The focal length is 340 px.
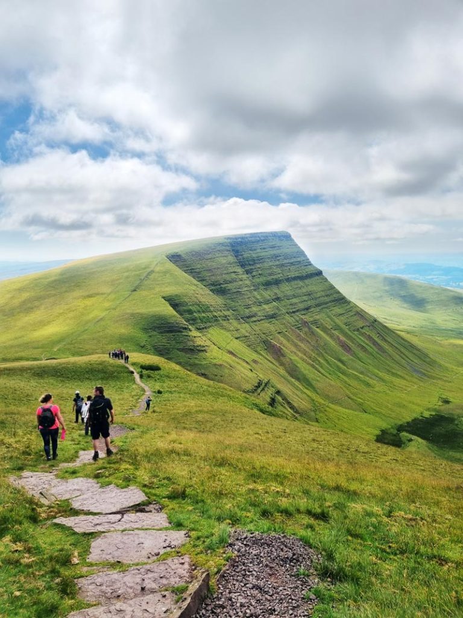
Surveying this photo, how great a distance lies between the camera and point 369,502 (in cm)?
1609

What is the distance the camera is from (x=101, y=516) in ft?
42.7

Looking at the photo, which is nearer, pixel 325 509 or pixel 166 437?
pixel 325 509

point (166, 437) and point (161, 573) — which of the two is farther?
point (166, 437)

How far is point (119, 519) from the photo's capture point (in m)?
12.9

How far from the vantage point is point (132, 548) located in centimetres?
1072

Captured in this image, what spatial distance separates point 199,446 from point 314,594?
16405mm

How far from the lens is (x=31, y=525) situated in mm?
11984

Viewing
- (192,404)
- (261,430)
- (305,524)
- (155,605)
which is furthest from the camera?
(192,404)

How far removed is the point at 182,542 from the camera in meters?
11.1

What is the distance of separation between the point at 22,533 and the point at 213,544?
6272mm

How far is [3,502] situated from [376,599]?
12.8m

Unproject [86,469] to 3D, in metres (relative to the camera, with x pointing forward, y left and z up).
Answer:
(18.55, 7.81, -8.66)

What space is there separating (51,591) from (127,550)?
2.48m

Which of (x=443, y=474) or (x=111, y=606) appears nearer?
(x=111, y=606)

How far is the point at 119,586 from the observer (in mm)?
8930

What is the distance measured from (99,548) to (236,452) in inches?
559

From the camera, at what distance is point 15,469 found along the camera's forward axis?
727 inches

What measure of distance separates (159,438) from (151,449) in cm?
477

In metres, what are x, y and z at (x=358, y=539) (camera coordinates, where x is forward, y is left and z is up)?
(12.20, -4.50, -8.17)

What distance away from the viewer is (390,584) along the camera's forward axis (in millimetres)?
9336

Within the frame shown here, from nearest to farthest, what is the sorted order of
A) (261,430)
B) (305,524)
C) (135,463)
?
(305,524) → (135,463) → (261,430)

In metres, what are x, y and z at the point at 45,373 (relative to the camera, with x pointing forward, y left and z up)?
(59.62, 32.23, -11.23)
